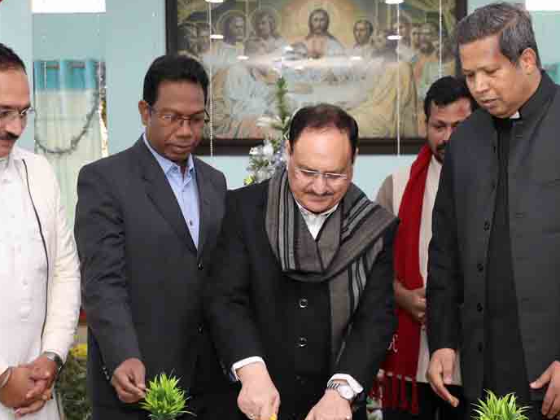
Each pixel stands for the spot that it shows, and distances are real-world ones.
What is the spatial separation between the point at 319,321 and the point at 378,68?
2308mm

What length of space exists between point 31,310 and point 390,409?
3.95 feet

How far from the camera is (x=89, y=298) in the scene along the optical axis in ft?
9.27

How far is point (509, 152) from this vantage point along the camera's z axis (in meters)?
2.54

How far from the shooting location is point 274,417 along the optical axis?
227 cm

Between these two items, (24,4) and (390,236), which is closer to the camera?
(390,236)

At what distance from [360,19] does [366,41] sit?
0.11 m

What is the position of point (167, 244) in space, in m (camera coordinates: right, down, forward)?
(-0.32, 0.10, 2.90)

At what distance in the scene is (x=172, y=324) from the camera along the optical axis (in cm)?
288

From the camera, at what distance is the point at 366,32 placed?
458 centimetres

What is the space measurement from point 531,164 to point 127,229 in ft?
3.79

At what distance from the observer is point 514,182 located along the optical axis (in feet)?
8.18

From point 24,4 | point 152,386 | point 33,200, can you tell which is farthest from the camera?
point 24,4

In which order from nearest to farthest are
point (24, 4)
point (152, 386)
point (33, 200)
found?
1. point (152, 386)
2. point (33, 200)
3. point (24, 4)

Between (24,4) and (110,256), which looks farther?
(24,4)

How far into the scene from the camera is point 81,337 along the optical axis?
457 centimetres

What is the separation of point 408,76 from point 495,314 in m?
2.26

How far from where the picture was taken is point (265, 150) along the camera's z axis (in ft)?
14.2

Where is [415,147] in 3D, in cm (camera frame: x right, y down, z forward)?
(62, -28, 453)

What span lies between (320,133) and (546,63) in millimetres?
2569

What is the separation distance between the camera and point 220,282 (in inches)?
101

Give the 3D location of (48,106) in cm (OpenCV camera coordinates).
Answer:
(-101, -45, 443)
